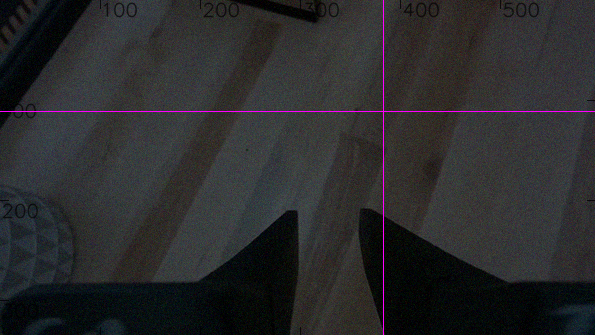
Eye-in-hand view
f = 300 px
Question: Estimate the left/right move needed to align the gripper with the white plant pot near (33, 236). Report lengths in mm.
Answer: Left by 206 mm.

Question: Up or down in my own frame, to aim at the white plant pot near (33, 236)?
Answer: Down.

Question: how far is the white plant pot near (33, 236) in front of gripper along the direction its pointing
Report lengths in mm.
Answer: Roughly 91 mm.

